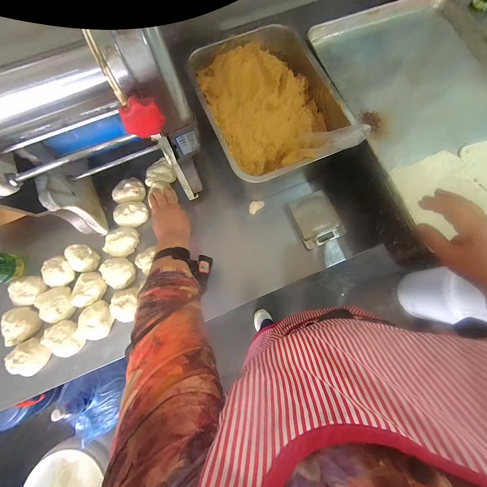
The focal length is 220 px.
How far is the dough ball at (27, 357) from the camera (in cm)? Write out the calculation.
Edge pixels: (10, 373), (43, 345)
Physical size: about 9.1 cm
Apparent size = sqrt((43 - 10)^2 + (373 - 345)^2) = 43 px
Distance = focal length * physical size / apparent size = 220 * 9.1 / 43 = 46.6 cm
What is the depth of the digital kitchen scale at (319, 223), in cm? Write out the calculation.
Edge pixels: (305, 195), (327, 242)
Physical size: about 12.6 cm
Apparent size = sqrt((327 - 305)^2 + (242 - 195)^2) = 52 px
Distance = focal length * physical size / apparent size = 220 * 12.6 / 52 = 53.3 cm
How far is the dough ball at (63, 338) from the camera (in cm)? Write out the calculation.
Edge pixels: (41, 344), (76, 324)
Physical size: about 8.6 cm
Apparent size = sqrt((76 - 41)^2 + (344 - 324)^2) = 40 px
Distance = focal length * physical size / apparent size = 220 * 8.6 / 40 = 47.3 cm
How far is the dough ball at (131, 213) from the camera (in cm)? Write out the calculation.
Edge pixels: (113, 214), (149, 214)
Physical size: about 8.7 cm
Apparent size = 149 - 113 = 36 px
Distance = focal length * physical size / apparent size = 220 * 8.7 / 36 = 53.2 cm
